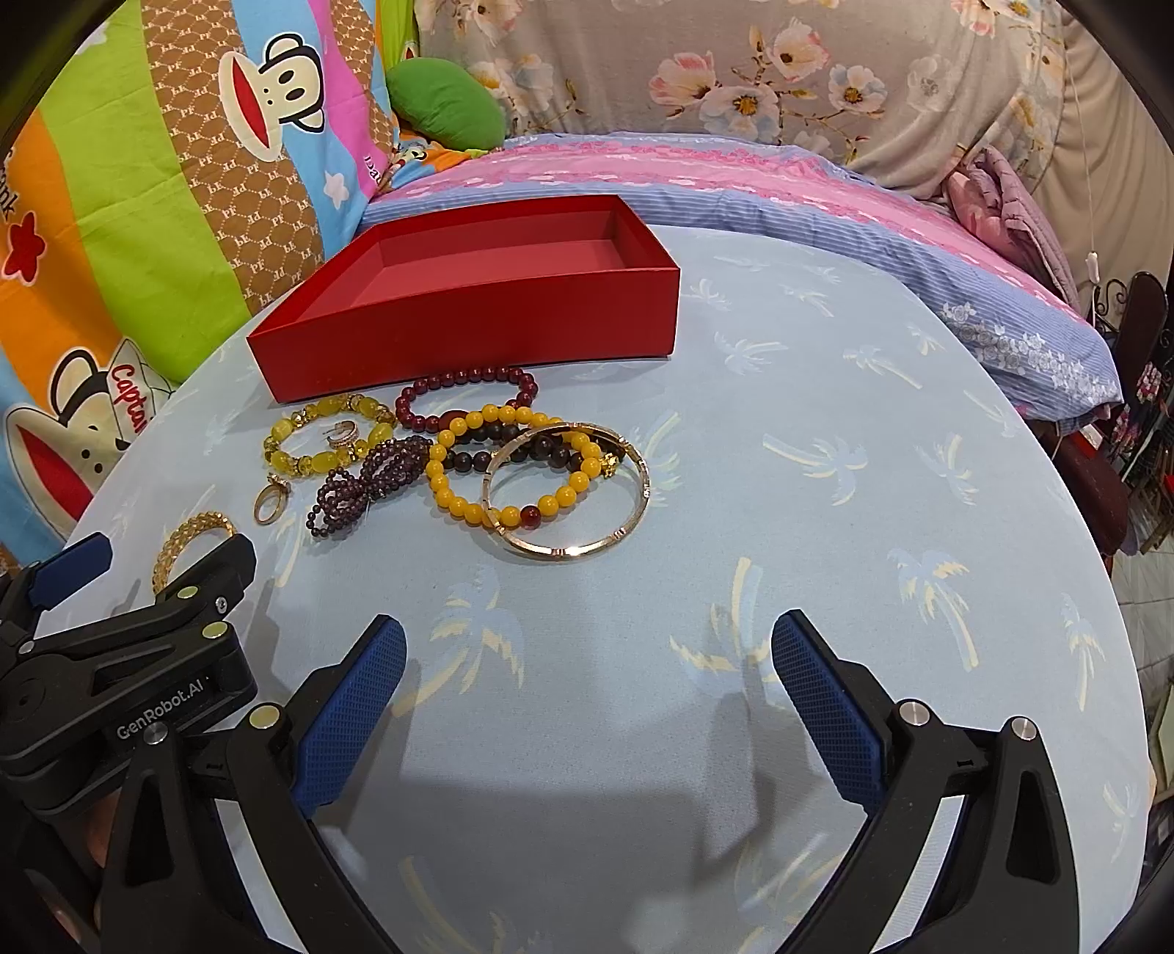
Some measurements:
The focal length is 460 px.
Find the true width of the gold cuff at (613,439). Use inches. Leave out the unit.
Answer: 2.6
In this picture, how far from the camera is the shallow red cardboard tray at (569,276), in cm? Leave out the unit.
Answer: 19.4
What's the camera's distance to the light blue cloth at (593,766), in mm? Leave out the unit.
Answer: 108
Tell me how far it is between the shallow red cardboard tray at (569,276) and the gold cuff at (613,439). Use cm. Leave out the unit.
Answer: 8.3
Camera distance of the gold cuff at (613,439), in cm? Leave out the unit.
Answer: 17.9
